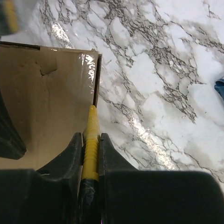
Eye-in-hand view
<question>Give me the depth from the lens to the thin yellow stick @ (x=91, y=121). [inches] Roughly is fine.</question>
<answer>approx. 6 in</answer>
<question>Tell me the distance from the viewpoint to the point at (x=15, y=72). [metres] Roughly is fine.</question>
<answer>approx. 0.19 m</answer>
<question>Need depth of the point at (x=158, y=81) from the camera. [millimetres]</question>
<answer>approx. 263 mm</answer>
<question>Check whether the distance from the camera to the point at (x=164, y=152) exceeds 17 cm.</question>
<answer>yes</answer>
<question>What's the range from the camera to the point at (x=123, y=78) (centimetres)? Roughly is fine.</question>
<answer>approx. 26 cm</answer>
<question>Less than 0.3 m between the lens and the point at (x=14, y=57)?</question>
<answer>yes</answer>
